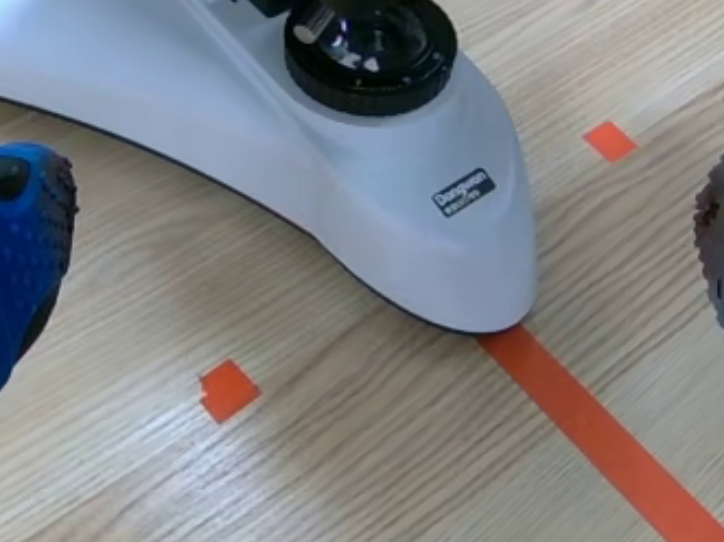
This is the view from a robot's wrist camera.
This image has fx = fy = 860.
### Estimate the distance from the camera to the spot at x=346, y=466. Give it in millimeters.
315

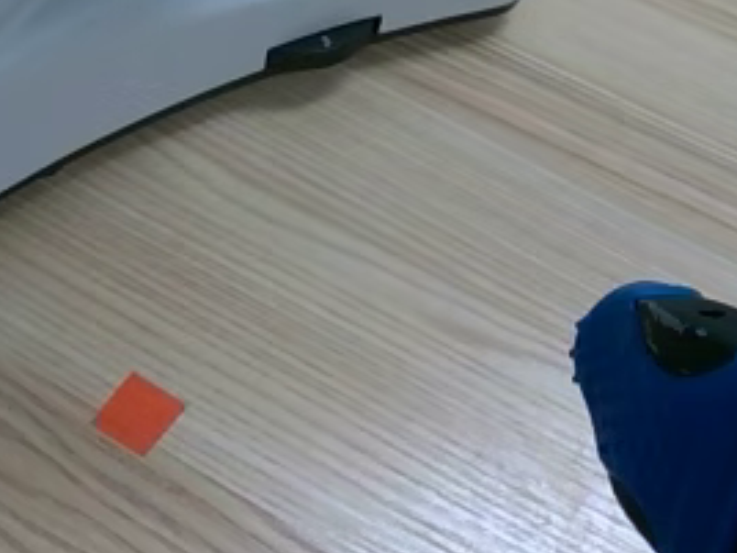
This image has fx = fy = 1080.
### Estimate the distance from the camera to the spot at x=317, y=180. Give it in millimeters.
349

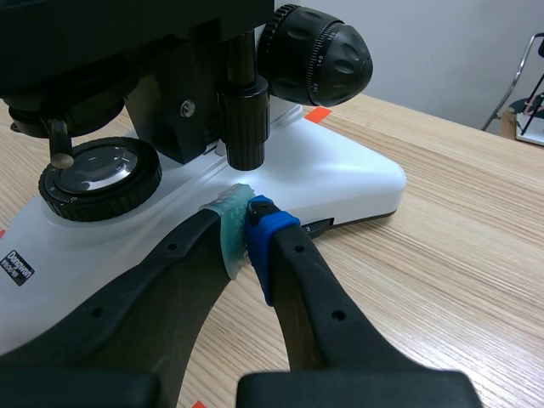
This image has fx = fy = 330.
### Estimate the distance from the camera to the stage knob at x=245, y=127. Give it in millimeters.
165

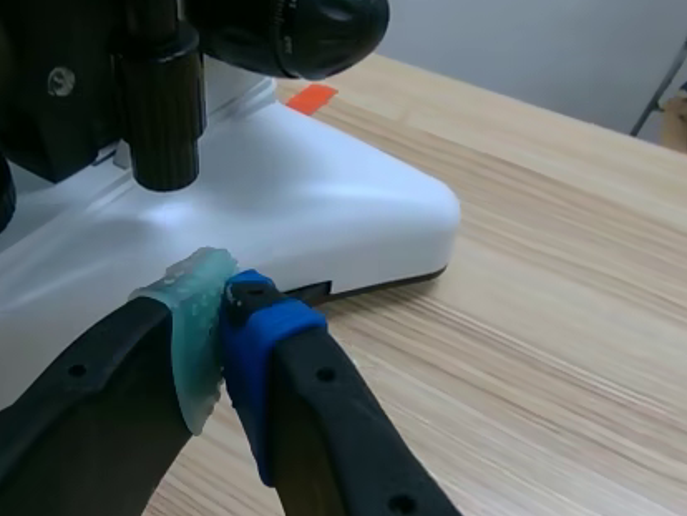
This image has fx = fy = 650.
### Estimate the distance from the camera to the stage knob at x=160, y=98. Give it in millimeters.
180

